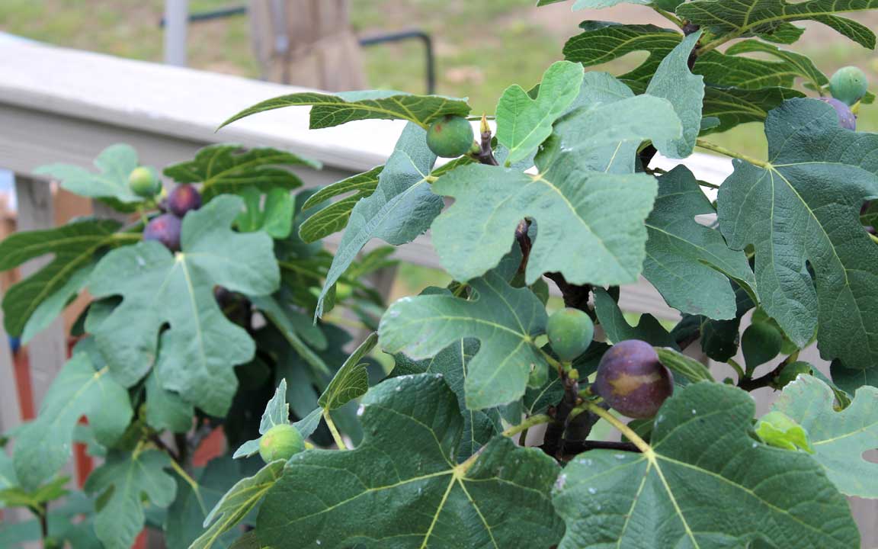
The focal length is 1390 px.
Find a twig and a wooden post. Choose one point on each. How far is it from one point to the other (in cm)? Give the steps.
Twig: at (594, 445), depth: about 77.9 cm
Wooden post: at (53, 334), depth: about 171.9 cm
Offset across the image: about 56.5 cm
Depth offset = 171.9 - 77.9 = 94.0 cm
Distance = sqrt(offset across the image^2 + depth offset^2) = sqrt(56.5^2 + 94.0^2) = 109.7 cm
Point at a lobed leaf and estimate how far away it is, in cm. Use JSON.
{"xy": [391, 204], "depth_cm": 80.3}
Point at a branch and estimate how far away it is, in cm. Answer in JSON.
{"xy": [560, 416], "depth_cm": 77.0}
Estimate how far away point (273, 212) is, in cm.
138.2
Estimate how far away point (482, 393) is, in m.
0.687
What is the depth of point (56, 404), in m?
1.332
